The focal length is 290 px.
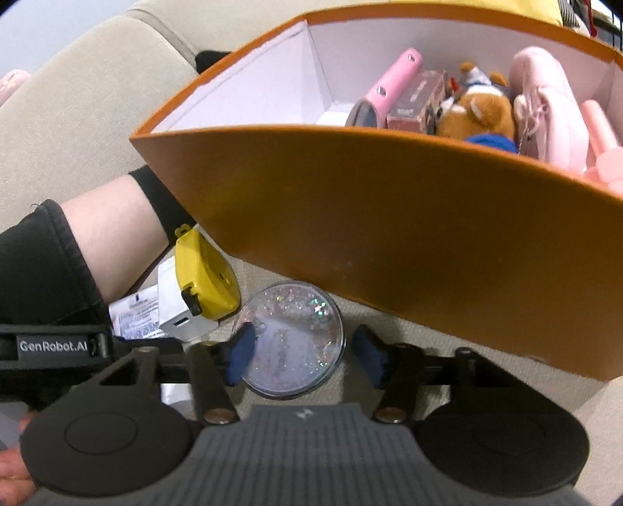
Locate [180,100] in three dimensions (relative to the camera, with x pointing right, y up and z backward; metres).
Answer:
(-0.078, 0.100, -0.149)

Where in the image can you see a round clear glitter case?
(293, 338)

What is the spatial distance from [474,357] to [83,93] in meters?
0.411

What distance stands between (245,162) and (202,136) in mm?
20

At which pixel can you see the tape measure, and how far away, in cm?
[204, 272], 17.0 cm

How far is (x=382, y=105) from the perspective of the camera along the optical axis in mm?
156

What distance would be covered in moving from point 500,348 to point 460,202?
3.99 inches

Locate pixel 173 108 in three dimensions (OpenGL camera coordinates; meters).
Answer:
(-0.081, 0.093, -0.147)

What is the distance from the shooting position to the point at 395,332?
15.0 centimetres

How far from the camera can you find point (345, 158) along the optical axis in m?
0.074

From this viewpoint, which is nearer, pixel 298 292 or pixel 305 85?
pixel 298 292

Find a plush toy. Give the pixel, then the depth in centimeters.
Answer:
[480, 113], 12.8 centimeters

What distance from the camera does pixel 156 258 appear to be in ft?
0.859

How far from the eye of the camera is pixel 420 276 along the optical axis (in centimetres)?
10.6

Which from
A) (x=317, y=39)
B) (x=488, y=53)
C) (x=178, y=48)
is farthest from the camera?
(x=178, y=48)

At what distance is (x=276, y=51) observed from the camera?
199 mm

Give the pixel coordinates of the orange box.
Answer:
[389, 218]

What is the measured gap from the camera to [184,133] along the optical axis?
0.327 ft

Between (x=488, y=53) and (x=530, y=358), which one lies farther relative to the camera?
(x=488, y=53)

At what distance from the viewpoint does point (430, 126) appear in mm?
162

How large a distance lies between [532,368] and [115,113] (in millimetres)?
428
